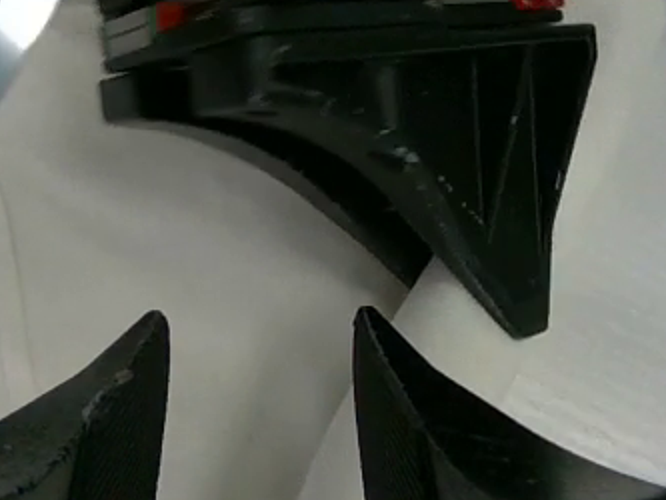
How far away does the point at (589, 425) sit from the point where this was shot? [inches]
Around 9.0 in
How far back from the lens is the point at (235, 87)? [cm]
Around 13.7 cm
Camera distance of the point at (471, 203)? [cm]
Around 18.6 cm
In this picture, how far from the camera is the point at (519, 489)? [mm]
Around 73 mm
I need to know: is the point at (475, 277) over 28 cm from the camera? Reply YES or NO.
NO
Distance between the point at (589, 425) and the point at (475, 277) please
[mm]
Around 65 mm
